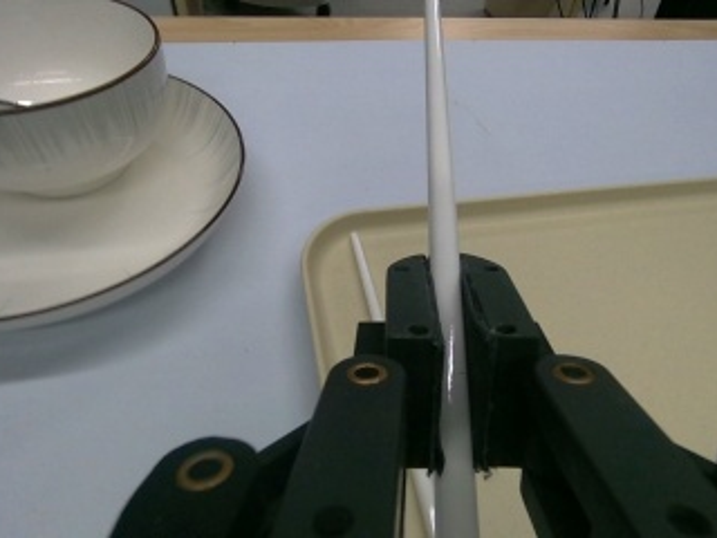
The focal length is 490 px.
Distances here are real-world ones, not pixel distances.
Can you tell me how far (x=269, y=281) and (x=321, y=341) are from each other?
48mm

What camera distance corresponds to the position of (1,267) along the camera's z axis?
0.221 m

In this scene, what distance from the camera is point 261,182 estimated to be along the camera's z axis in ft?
0.900

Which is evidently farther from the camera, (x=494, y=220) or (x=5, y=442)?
(x=494, y=220)

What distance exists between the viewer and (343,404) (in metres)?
0.064

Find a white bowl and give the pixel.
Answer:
(30, 101)

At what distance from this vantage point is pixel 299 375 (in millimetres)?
201

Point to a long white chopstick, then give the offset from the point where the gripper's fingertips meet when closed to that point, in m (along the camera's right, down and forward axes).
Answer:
(438, 169), offset (0.003, -0.032, 0.013)

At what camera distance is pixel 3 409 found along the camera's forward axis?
18.6 centimetres

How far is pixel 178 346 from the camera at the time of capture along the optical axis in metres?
0.207

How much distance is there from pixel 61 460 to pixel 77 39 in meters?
0.206

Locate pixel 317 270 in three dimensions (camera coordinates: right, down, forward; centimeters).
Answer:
(-1.9, 0.1, 23.0)

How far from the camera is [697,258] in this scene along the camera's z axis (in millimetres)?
256

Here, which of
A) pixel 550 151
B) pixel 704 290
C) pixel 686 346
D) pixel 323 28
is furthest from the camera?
pixel 323 28

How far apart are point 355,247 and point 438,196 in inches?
4.94

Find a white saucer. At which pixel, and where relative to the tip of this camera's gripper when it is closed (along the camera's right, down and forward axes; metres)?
(86, 263), offset (-0.140, -0.009, 0.113)

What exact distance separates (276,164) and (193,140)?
0.152ft

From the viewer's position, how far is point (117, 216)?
0.244 m

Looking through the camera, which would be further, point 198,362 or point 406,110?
point 406,110

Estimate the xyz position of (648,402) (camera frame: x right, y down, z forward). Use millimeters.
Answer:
(123, 57, 198)
